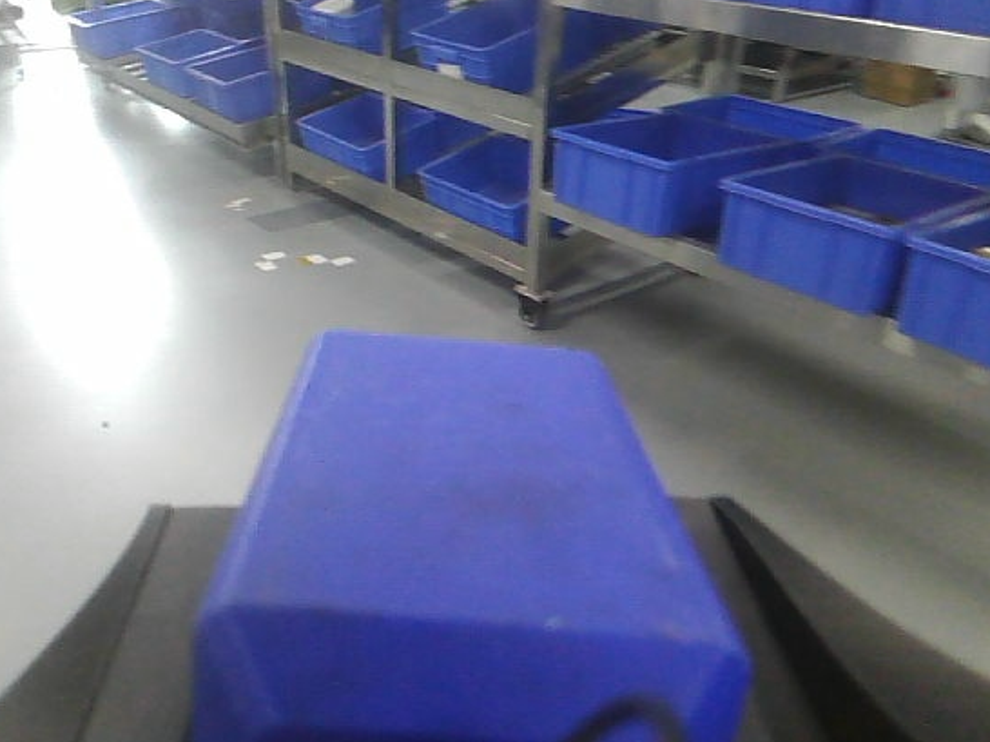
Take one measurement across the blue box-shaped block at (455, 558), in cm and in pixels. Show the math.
Physical span ≈ 4.3 cm
Endpoints: (222, 558), (698, 558)
Span in pixels = 698 - 222 = 476 px
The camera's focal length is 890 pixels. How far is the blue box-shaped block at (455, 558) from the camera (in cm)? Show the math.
Depth = focal length * physical span / span in pixels = 890 * 4.3 / 476 = 8.0 cm
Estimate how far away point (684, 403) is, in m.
2.02
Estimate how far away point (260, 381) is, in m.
2.11
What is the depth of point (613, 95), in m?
2.26
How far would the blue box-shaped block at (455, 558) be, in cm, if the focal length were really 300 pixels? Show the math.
Depth = focal length * physical span / span in pixels = 300 * 4.3 / 476 = 2.7 cm
